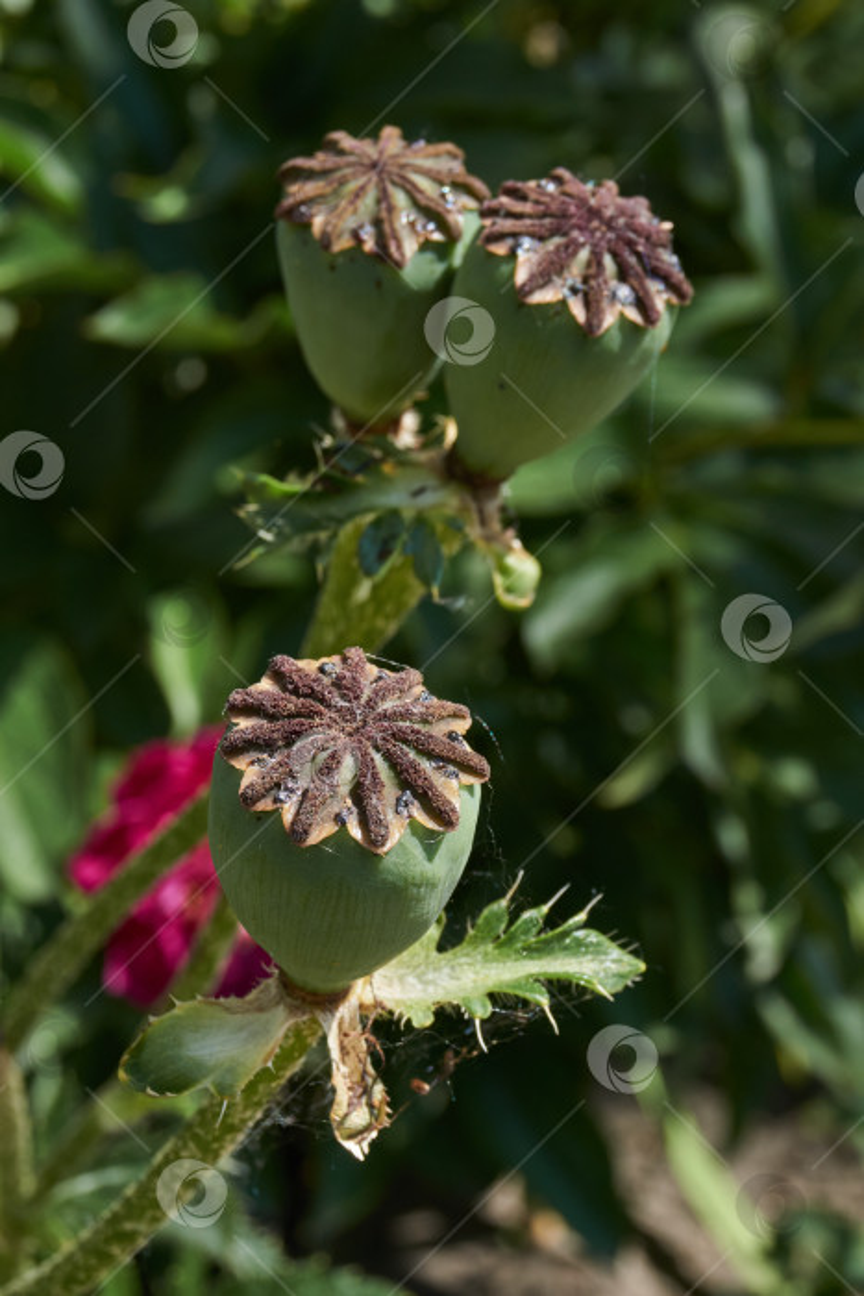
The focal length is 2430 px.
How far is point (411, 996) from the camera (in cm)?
23.9
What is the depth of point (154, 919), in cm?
36.3
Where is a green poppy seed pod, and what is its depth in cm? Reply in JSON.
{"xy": [343, 815], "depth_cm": 21.5}
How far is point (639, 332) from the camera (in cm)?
25.4
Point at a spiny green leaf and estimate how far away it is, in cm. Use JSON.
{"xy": [502, 965], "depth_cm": 23.9}
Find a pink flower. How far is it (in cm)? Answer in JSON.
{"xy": [176, 891], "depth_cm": 35.6}
